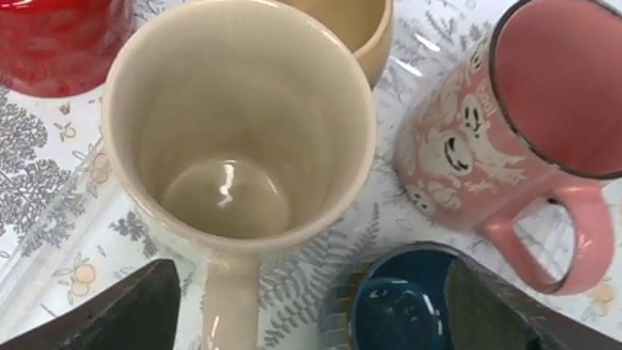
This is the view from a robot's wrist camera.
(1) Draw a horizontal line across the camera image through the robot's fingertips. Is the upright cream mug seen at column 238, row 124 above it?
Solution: Yes.
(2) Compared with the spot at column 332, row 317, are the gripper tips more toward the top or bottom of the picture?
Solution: Top.
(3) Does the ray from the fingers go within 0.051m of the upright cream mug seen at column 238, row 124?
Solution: No.
